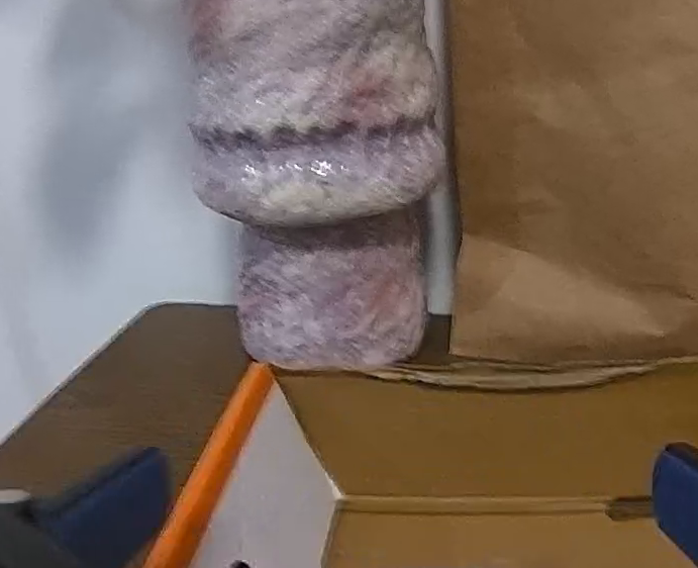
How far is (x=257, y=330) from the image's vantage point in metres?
0.41

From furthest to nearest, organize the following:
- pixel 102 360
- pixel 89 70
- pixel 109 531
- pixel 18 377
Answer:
pixel 18 377 > pixel 89 70 > pixel 102 360 > pixel 109 531

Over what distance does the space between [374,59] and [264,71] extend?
0.05 metres

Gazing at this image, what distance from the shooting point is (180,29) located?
474mm

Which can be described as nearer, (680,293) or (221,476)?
(221,476)

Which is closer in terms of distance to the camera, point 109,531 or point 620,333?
point 109,531

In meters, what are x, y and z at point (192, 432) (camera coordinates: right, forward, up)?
(-0.080, 0.374, -0.075)

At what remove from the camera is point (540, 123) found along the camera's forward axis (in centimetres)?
37.5

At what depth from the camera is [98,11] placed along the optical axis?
486 mm

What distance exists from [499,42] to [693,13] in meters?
0.10

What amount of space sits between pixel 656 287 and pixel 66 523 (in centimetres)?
33.4

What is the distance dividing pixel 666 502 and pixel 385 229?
0.27 metres

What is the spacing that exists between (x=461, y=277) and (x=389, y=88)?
0.12 metres

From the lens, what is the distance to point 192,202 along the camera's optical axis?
0.52 m

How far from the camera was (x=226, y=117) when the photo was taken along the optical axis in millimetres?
347

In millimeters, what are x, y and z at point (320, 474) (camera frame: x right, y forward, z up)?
(-12, 289, -74)

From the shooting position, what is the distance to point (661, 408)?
26.7 cm

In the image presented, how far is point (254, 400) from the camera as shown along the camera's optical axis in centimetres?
26.1

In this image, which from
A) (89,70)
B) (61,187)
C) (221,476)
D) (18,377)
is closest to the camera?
(221,476)

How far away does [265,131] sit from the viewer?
13.37 inches

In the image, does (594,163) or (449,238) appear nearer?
(594,163)

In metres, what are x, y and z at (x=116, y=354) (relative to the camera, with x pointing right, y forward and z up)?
(-0.147, 0.459, -0.044)

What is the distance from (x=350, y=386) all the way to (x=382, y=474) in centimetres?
4.3
